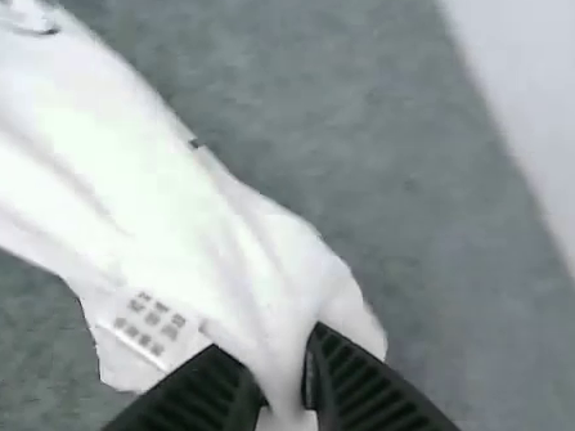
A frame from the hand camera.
Question: the camera and the surface at (449,372) more than 230mm apart? Yes or no?
Answer: yes

Question: What distance is the surface at (202,88) from the camera at?
Answer: Roughly 340mm.

Question: Distance between the surface at (242,50) and the surface at (510,396) please
Answer: approx 317mm

Question: What's the z-distance of the surface at (449,179) from the camera?
Answer: Roughly 415mm from the viewpoint.

Question: Tell me by how much the surface at (526,256) is farther from the camera than the surface at (7,345).
Answer: The surface at (526,256) sits 153mm further back.

Question: what depth is the surface at (242,50) at
Answer: It's roughly 352mm from the lens.

